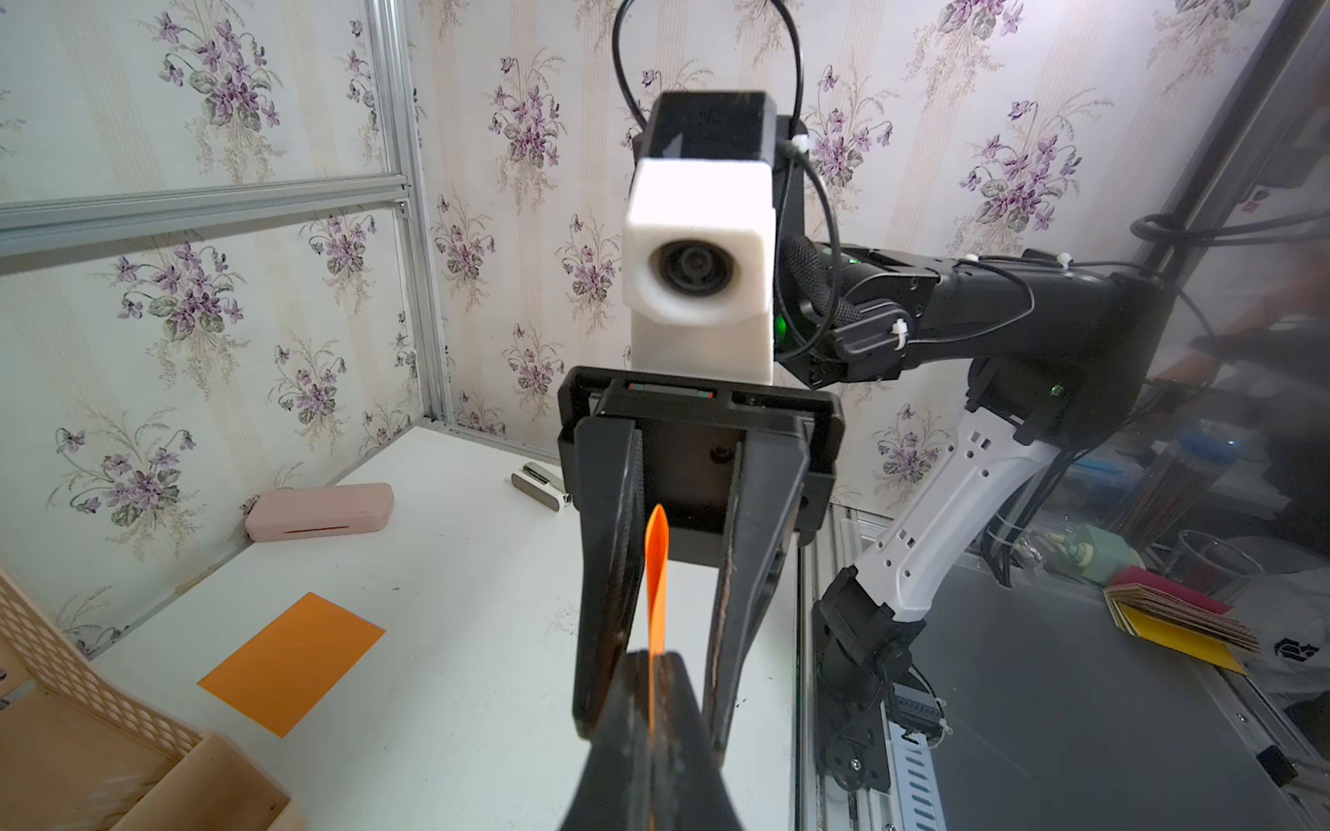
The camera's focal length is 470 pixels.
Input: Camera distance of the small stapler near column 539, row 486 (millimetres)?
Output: Its depth is about 735 millimetres.
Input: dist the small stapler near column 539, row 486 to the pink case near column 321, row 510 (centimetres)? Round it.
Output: Just about 29 centimetres.
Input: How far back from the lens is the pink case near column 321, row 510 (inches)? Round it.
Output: I'd say 25 inches.
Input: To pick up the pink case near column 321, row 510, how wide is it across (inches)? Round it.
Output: About 3 inches.
